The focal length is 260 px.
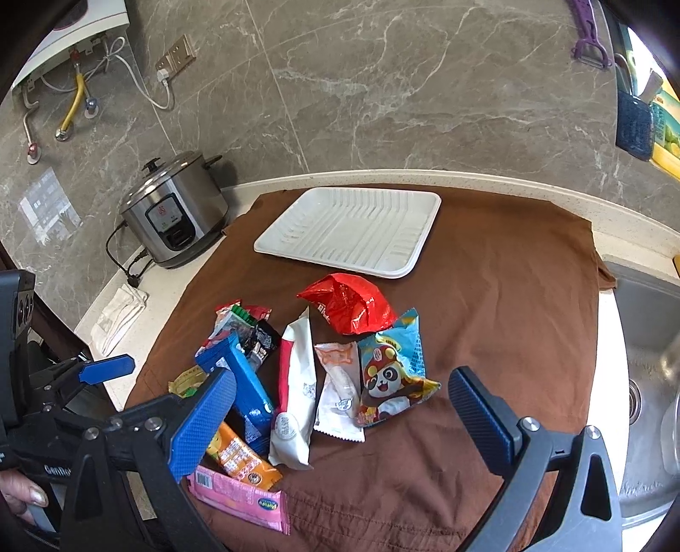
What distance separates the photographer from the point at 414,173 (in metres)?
0.410

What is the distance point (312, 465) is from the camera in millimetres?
200

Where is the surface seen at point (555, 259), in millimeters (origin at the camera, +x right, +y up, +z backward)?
(301, 47, -271)

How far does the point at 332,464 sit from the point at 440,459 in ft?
0.315

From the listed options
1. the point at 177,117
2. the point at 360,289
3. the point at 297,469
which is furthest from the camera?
the point at 177,117

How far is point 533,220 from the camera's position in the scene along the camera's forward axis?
32.6cm

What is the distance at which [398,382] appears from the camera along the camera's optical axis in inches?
7.36

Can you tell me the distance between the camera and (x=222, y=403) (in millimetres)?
90

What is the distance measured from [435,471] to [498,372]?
114 mm

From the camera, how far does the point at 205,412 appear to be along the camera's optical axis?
77 mm

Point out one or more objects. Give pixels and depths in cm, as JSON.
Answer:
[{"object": "white-and-red pack", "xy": [293, 395], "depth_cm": 21.7}, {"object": "brown cloth", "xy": [510, 297], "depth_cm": 26.2}, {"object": "crumpled red bag", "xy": [349, 306], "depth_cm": 26.8}, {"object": "rice cooker", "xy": [174, 212], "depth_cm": 43.1}, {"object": "panda pouch", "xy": [391, 374], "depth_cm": 19.2}, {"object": "small white pouch", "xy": [340, 391], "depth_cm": 22.7}]

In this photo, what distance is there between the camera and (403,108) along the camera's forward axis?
1.092 ft

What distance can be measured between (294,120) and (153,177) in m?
0.314

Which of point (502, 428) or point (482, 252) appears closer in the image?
point (502, 428)

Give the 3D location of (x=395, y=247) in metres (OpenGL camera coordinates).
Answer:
(0.078, 0.065, -0.368)

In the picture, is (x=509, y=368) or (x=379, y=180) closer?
(x=509, y=368)

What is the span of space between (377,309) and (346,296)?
1.40 inches

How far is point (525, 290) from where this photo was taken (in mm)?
261
